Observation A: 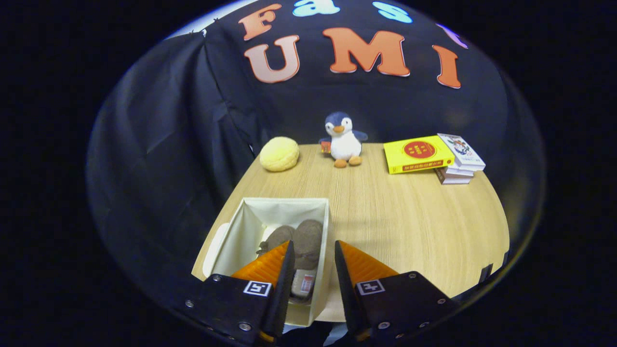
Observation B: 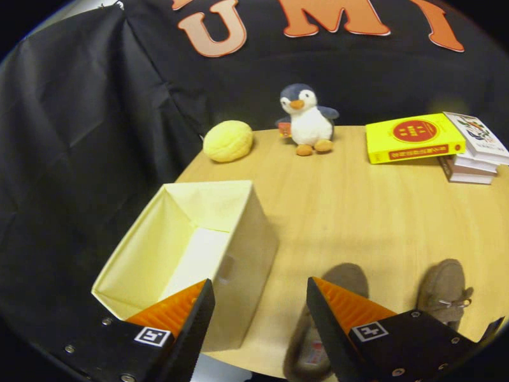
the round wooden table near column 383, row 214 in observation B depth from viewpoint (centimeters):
35
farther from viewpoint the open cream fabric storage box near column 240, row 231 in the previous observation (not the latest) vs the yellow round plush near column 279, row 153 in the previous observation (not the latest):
yellow round plush
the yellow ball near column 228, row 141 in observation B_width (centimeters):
15
